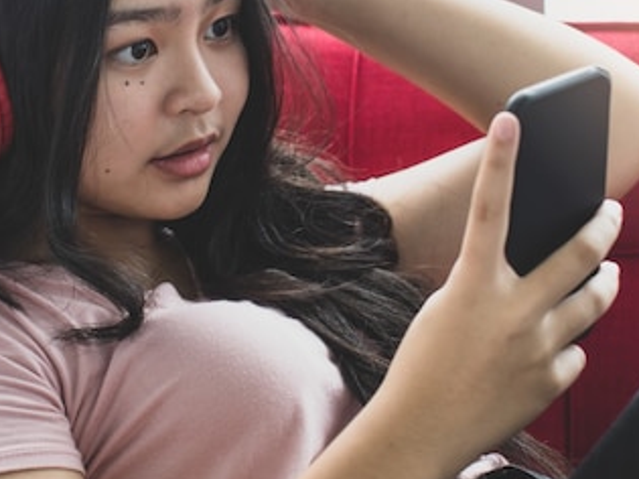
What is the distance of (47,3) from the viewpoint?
0.98m

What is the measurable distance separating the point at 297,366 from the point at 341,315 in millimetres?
121

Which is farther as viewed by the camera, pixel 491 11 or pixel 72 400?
pixel 491 11

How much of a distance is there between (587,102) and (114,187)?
375 millimetres

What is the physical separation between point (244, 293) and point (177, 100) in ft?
0.64

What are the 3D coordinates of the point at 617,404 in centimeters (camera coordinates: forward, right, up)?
(136, 28, -16)

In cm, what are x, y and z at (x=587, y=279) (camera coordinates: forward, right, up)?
(92, 17, -3)

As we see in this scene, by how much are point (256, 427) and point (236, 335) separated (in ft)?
0.24

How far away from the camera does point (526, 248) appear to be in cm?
83

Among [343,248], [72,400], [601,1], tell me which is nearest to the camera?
[72,400]

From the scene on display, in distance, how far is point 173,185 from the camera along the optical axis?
1.07 meters

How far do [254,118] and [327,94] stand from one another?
6.9 inches

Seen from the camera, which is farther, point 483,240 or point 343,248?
point 343,248

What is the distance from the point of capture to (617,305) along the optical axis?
4.47 feet

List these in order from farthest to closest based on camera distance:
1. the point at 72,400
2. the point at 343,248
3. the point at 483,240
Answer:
1. the point at 343,248
2. the point at 72,400
3. the point at 483,240

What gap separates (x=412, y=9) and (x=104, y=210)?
357mm

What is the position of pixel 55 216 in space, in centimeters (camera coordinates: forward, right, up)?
(103, -19, 2)

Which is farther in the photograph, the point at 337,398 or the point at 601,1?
the point at 601,1

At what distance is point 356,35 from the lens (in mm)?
1317

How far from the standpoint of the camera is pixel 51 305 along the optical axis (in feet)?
3.39

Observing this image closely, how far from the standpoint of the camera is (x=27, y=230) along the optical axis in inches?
43.6

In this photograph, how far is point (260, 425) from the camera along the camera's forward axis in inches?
39.2

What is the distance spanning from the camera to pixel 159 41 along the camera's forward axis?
1.02 meters
